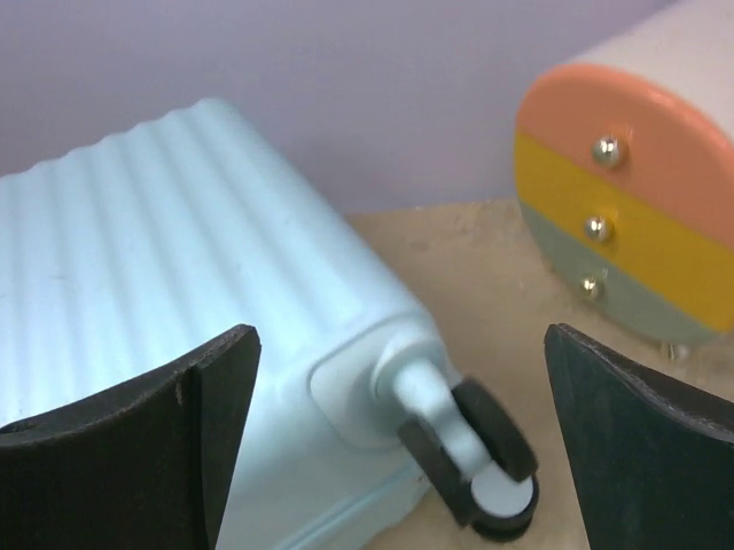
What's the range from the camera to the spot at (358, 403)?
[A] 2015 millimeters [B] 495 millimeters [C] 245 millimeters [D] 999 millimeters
[C]

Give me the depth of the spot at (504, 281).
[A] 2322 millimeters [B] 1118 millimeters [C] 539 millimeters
[C]

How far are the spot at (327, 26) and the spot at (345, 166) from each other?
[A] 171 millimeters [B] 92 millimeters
[A]

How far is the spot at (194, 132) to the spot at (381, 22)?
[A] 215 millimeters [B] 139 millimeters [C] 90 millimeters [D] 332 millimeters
[A]

